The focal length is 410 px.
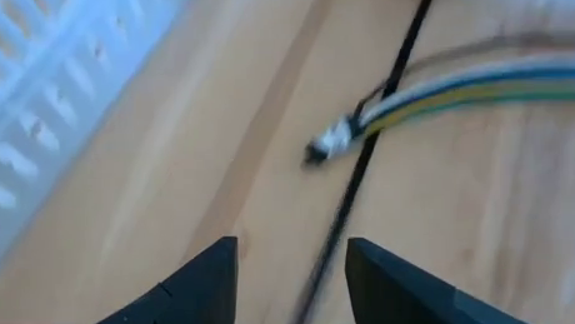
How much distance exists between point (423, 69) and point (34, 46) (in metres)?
0.163

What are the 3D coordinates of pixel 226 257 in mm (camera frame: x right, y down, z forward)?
(-14, 21, 89)

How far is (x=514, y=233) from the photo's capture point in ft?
0.517

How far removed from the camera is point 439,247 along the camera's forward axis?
156mm

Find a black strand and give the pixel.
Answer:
[355, 184]

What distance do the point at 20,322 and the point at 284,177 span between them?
0.390 ft

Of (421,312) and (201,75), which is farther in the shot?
(201,75)

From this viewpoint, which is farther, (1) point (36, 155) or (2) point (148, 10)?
(2) point (148, 10)

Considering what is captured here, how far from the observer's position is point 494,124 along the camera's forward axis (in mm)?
179

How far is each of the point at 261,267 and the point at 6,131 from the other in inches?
4.25

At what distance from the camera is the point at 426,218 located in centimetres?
16.1

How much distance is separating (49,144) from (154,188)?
47 millimetres

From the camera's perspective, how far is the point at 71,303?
14.8cm

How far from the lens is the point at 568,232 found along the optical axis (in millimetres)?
157

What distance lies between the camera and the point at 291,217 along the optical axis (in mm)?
163

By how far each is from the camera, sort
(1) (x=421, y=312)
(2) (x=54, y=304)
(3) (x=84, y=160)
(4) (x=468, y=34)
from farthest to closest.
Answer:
(4) (x=468, y=34)
(3) (x=84, y=160)
(2) (x=54, y=304)
(1) (x=421, y=312)

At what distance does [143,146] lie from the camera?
18.0 centimetres

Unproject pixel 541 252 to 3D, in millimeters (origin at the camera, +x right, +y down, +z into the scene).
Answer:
(94, 34, 154)
